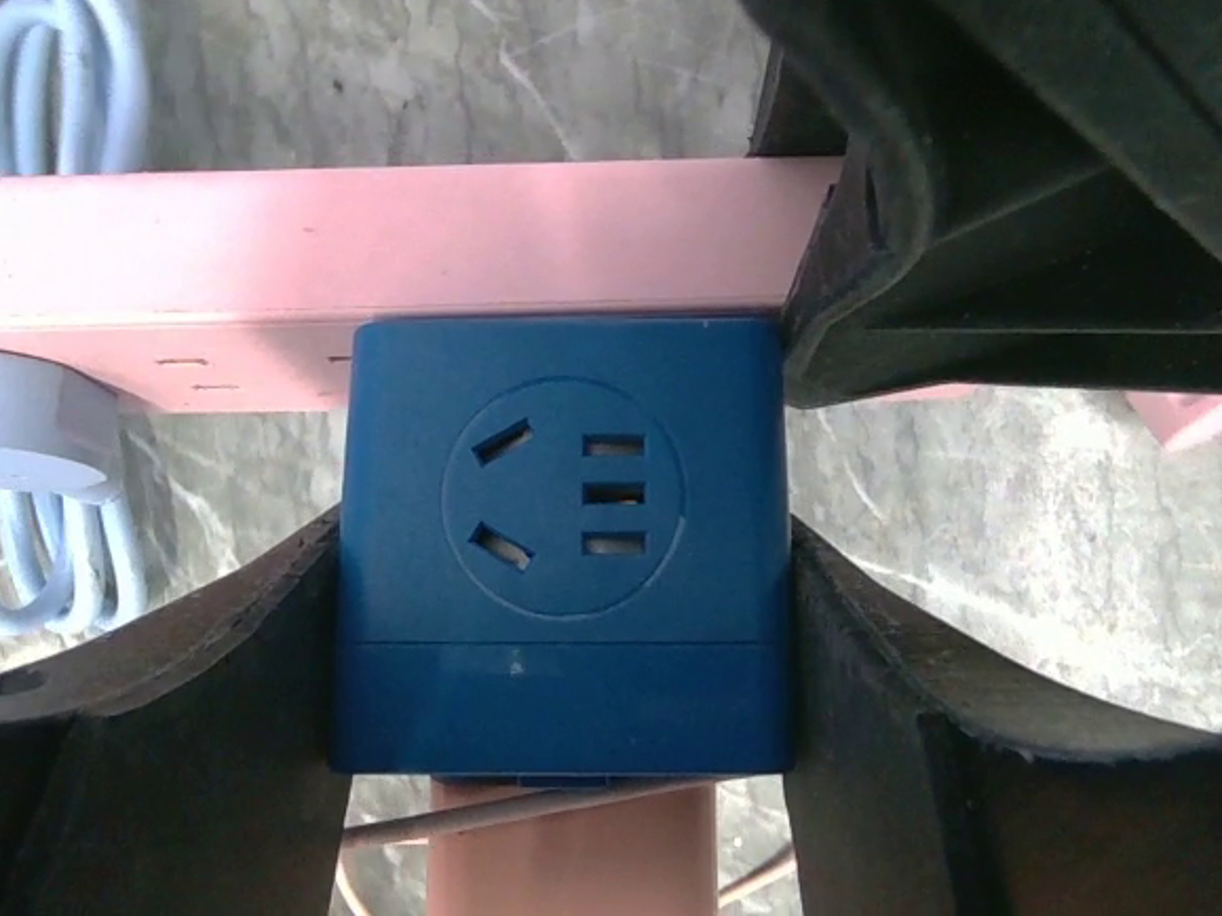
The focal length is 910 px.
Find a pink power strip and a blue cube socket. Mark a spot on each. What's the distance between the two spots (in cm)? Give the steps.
Pink power strip: pixel (195, 283), depth ≈ 12.9 cm
Blue cube socket: pixel (562, 640), depth ≈ 11.1 cm
Offset in the image plane ≈ 7.0 cm
Depth offset = 12.9 − 11.1 = 1.8 cm
Distance = √(offset in the image plane² + depth offset²) = √(7.0² + 1.8²) = 7.2 cm
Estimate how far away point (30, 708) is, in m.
0.066
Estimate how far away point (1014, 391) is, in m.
0.225
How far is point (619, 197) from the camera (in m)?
0.132
